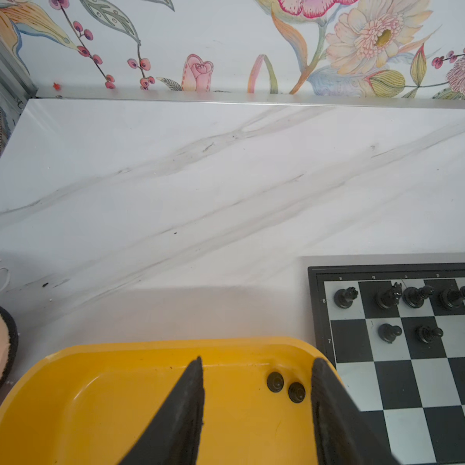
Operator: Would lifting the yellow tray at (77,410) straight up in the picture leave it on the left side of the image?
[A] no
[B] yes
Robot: B
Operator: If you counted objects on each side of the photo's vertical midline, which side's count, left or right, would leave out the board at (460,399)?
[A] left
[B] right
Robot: A
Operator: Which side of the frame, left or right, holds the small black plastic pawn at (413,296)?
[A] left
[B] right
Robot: B
